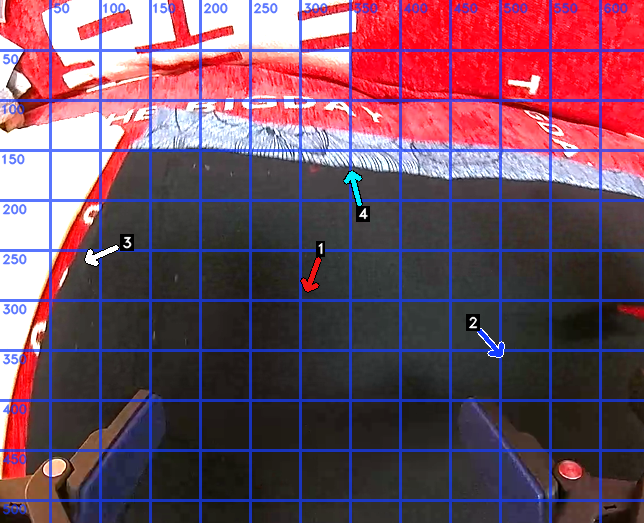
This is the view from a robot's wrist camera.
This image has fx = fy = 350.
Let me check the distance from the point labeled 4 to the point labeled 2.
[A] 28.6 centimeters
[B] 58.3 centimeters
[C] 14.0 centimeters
C
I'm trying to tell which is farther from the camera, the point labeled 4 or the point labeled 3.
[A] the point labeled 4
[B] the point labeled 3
A
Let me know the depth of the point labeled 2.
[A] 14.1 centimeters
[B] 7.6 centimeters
A
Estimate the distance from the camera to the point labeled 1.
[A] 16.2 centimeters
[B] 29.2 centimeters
A
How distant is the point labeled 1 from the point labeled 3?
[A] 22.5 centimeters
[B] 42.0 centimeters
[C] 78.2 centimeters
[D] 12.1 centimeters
D
